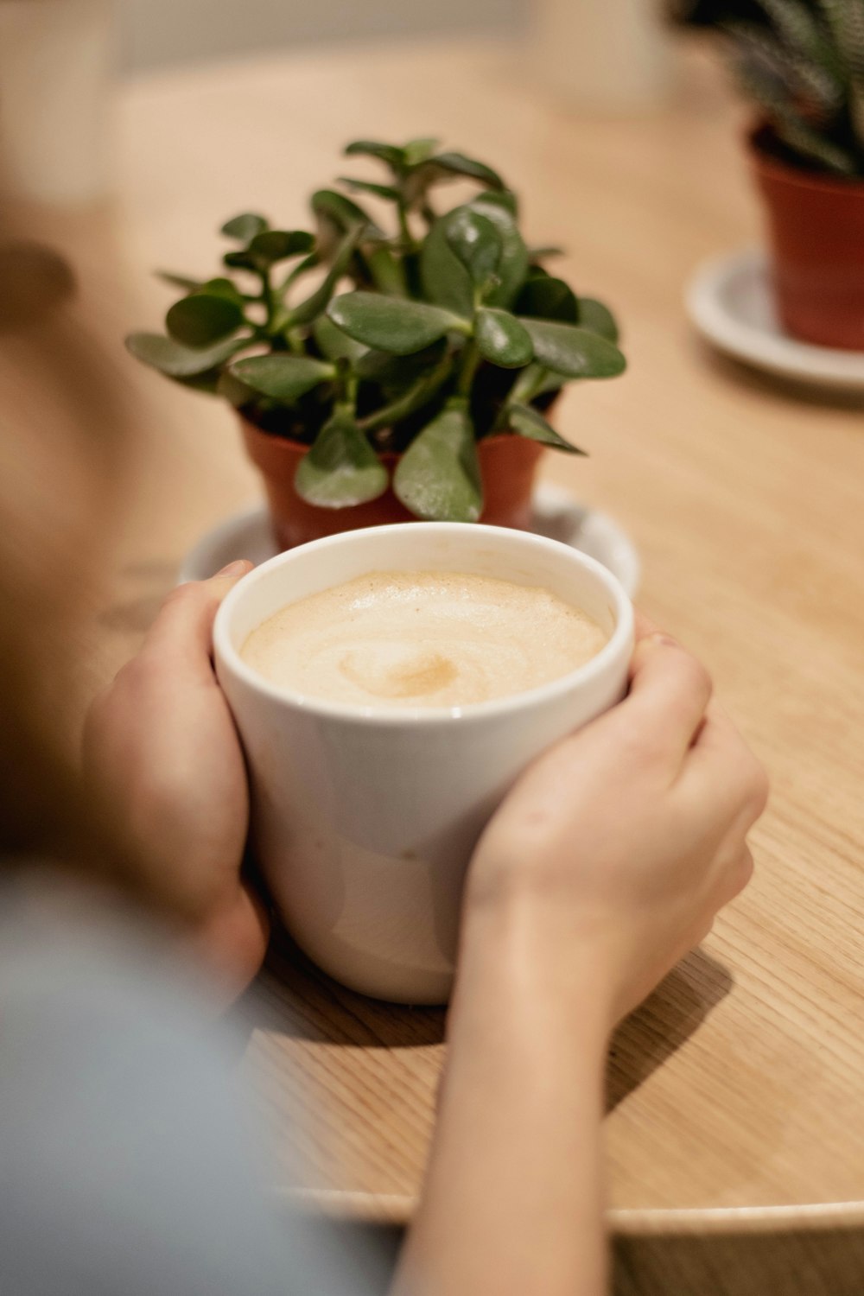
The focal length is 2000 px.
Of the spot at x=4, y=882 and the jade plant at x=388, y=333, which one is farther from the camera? the jade plant at x=388, y=333
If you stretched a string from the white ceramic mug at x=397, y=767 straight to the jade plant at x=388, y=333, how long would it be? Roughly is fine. roughly 139 mm
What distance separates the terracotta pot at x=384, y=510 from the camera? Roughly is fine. roughly 577 mm
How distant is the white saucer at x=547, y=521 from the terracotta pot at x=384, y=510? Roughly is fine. roughly 83 mm
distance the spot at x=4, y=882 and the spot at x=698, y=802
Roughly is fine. roughly 169 mm
